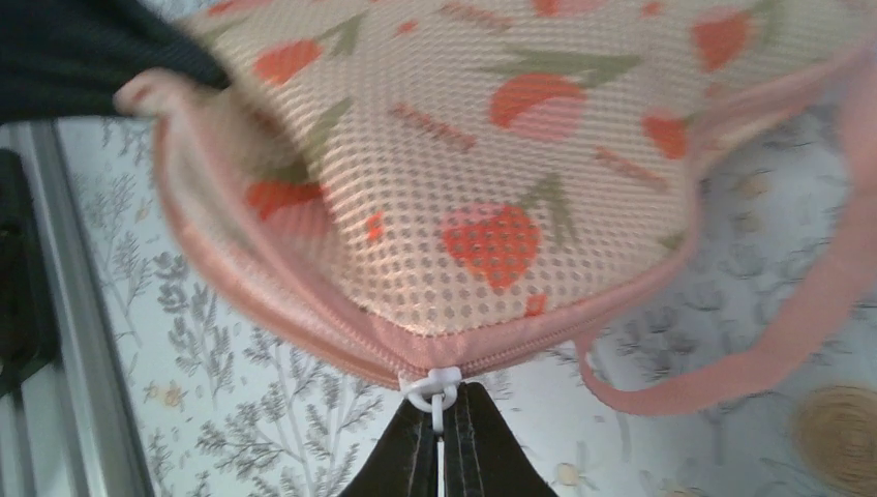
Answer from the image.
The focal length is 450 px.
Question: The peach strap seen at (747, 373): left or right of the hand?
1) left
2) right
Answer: 2)

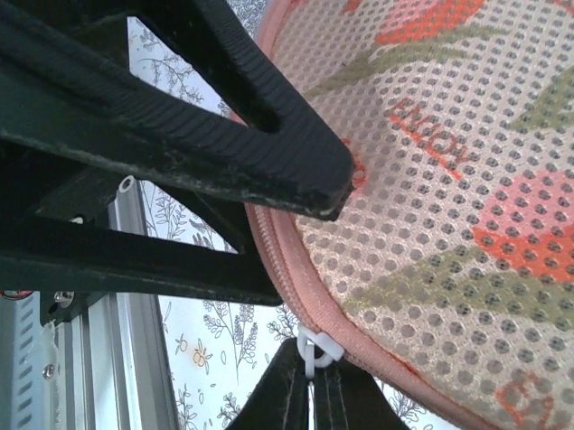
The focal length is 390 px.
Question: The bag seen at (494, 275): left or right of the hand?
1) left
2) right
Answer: 2)

